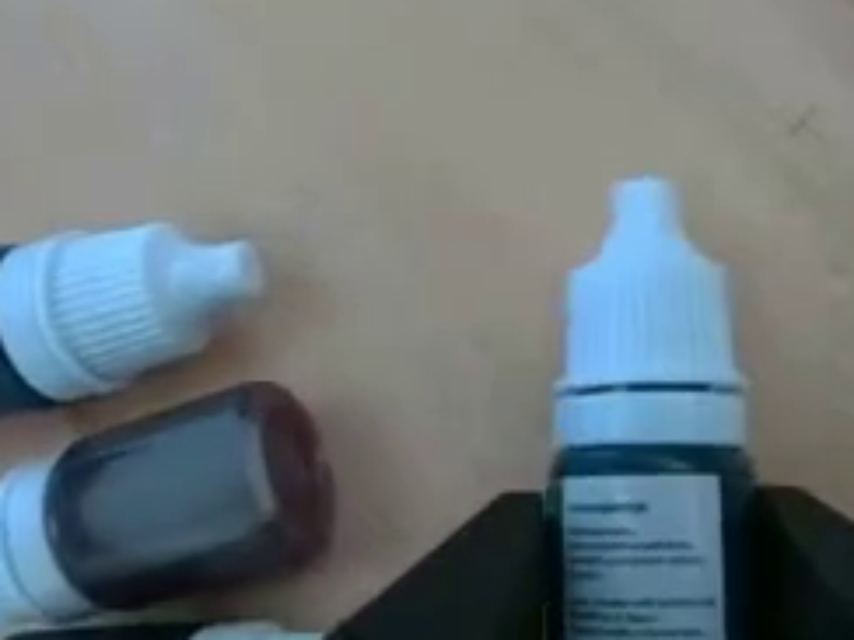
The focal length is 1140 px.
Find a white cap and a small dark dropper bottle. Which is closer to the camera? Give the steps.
White cap: pixel (113, 299), depth ≈ 11.4 cm
Small dark dropper bottle: pixel (652, 603), depth ≈ 9.4 cm
Depths: 9.4 < 11.4
Closer: small dark dropper bottle
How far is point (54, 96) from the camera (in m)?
0.137
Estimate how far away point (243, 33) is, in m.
0.131
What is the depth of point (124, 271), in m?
0.114
